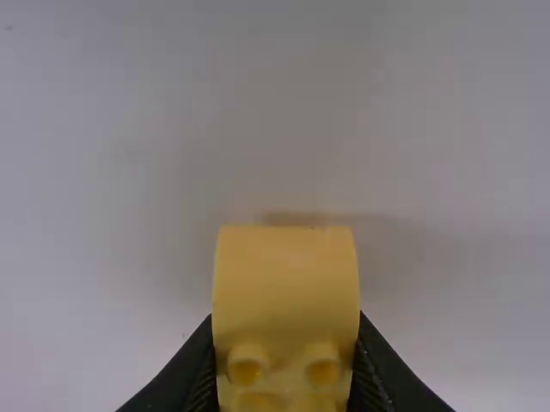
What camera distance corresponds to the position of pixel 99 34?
0.076 metres

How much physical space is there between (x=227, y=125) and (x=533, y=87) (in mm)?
74

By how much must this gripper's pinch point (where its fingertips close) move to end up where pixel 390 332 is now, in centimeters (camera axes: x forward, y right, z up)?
(2.5, 3.8, -1.0)

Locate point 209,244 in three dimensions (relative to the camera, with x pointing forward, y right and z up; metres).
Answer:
(0.102, -0.022, -0.011)

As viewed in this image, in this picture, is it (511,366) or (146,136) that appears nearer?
(146,136)

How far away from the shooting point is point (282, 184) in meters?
0.091

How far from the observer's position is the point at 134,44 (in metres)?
0.077

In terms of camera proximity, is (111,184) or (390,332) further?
(390,332)

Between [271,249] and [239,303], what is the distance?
14 mm

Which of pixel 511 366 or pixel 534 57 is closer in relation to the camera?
pixel 534 57

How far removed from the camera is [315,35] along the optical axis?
0.244 ft

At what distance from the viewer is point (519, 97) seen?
82 millimetres

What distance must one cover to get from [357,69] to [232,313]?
6.2cm

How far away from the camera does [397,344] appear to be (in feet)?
0.405

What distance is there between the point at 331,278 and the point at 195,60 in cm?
5.8

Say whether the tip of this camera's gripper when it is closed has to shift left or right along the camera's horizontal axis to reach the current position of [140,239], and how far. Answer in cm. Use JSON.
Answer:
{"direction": "left", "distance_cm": 4.4}

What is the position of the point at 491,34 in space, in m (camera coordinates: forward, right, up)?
(0.074, 0.046, 0.039)

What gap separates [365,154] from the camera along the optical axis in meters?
0.087

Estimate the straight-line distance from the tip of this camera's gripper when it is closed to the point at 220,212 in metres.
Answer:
0.038

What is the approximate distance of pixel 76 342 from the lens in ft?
0.407

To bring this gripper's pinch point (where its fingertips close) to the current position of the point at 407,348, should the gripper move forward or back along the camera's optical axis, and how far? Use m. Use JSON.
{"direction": "forward", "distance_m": 0.029}

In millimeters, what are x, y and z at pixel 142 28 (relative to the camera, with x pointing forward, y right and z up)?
(74, -31, 40)

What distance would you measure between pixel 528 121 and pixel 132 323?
0.446ft

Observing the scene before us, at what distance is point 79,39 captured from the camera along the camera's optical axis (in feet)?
0.249

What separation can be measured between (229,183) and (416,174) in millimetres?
51
